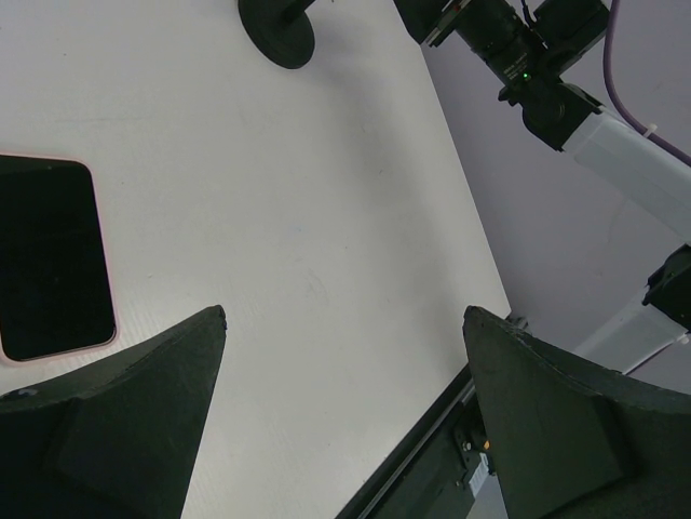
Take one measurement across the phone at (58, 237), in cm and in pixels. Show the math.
Actual size ~ 14.6 cm
Edges: (58, 159), (58, 354)
Size in the image = 354 - 159 = 195 px
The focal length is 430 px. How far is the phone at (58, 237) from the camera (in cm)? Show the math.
Distance = focal length * actual size / size in the image = 430 * 14.6 / 195 = 32.2 cm
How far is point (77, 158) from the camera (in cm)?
33.6
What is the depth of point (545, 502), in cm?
8.7
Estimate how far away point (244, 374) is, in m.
0.406
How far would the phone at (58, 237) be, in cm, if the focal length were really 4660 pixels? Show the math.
Distance = focal length * actual size / size in the image = 4660 * 14.6 / 195 = 348.9 cm
